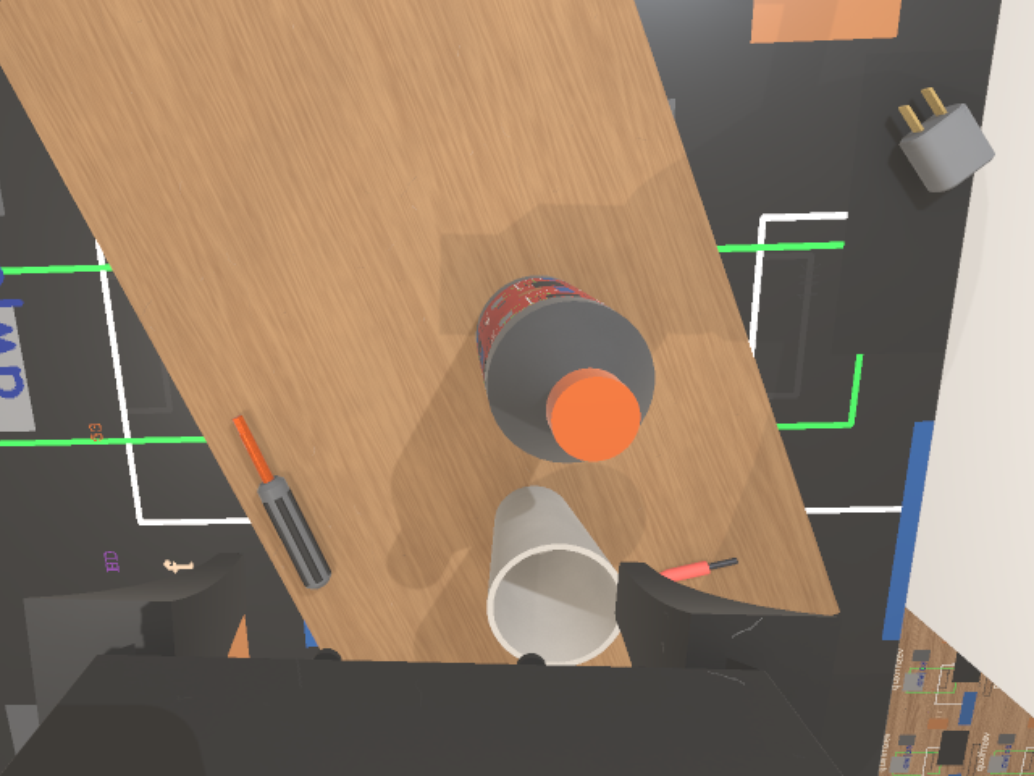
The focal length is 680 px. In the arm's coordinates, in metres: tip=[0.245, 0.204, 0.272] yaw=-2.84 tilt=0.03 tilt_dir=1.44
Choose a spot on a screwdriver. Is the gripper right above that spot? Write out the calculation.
Screwdriver: at (286, 516)
Going straight down, the gripper lands at: (440, 367)
Gap right in the image ≈ -0.088 m
Gap up in the image ≈ -0.087 m
Image right, in the arm's axes = (cos(yaw), sin(yaw)) = (cos(-2.84), sin(-2.84)) = (-0.955, -0.297)
Image up, in the arm's axes = (-sin(yaw), cos(yaw)) = (0.297, -0.955)
Move = gap right × image right + gap up × image up = -0.088 × (-0.955, -0.297) + (-0.087) × (0.297, -0.955) = (0.058, 0.109) m
Target = tip + move = (0.245, 0.204) + (0.058, 0.109) = (0.303, 0.313) m
Distance to move = √(0.058² + 0.109²) = 0.123 m
Lined up (within 0.02 m)? 0.123 ≥ 0.02, so no
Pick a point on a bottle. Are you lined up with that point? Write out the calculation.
Bottle: at (563, 371)
Going straight down, the gripper lands at: (440, 367)
Gap right in the image ≈ 0.044 m
Gap up in the image ≈ 0.031 m
Image right, in the arm's axes = (cos(yaw), sin(yaw)) = (cos(-2.84), sin(-2.84)) = (-0.955, -0.297)
Image up, in the arm's axes = (-sin(yaw), cos(yaw)) = (0.297, -0.955)
Move = gap right × image right + gap up × image up = 0.044 × (-0.955, -0.297) + 0.031 × (0.297, -0.955) = (-0.033, -0.043) m
Target = tip + move = (0.245, 0.204) + (-0.033, -0.043) = (0.212, 0.161) m
Distance to move = √((-0.033)² + (-0.043)²) = 0.054 m
Lined up (within 0.02 m)? 0.054 ≥ 0.02, so no
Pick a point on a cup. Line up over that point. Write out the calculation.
Cup: at (551, 584)
Going straight down, the gripper lands at: (440, 367)
Gap right in the image ≈ 0.066 m
Gap up in the image ≈ -0.116 m
Image right, in the arm's axes = (cos(yaw), sin(yaw)) = (cos(-2.84), sin(-2.84)) = (-0.955, -0.297)
Image up, in the arm's axes = (-sin(yaw), cos(yaw)) = (0.297, -0.955)
Move = gap right × image right + gap up × image up = 0.066 × (-0.955, -0.297) + (-0.116) × (0.297, -0.955) = (-0.097, 0.091) m
Target = tip + move = (0.245, 0.204) + (-0.097, 0.091) = (0.148, 0.295) m
Distance to move = √((-0.097)² + 0.091²) = 0.133 m
Lined up before the move (within 0.02 m)? 0.133 ≥ 0.02, so no
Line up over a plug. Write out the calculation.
Plug: at (697, 569)
Going straight down, the gripper lands at: (440, 367)
Gap right in the image ≈ 0.157 m
Gap up in the image ≈ -0.119 m
Image right, in the arm's axes = (cos(yaw), sin(yaw)) = (cos(-2.84), sin(-2.84)) = (-0.955, -0.297)
Image up, in the arm's axes = (-sin(yaw), cos(yaw)) = (0.297, -0.955)
Move = gap right × image right + gap up × image up = 0.157 × (-0.955, -0.297) + (-0.119) × (0.297, -0.955) = (-0.185, 0.067) m
Target = tip + move = (0.245, 0.204) + (-0.185, 0.067) = (0.060, 0.271) m
Distance to move = √((-0.185)² + 0.067²) = 0.197 m
Lined up before the move (within 0.02 m)? 0.197 ≥ 0.02, so no
